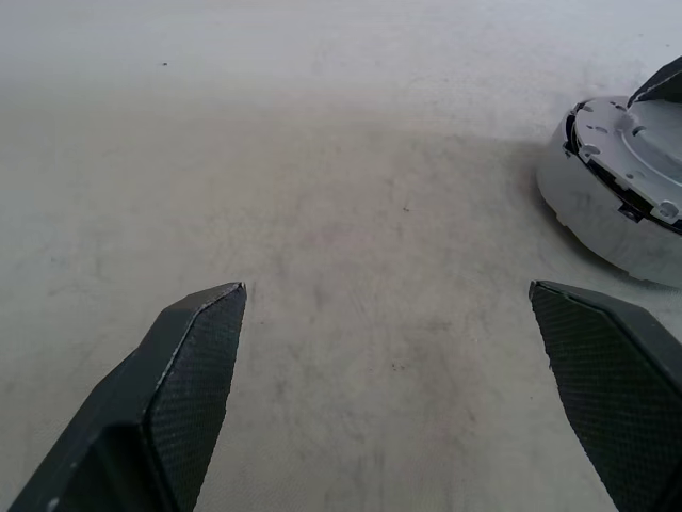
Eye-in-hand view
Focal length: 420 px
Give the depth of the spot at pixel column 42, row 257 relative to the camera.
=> 0.139 m
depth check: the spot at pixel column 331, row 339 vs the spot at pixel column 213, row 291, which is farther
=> the spot at pixel column 331, row 339
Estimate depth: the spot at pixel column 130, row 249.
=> 0.146 m
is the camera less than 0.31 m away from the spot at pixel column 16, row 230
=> yes
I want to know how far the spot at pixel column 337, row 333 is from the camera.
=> 0.134 m
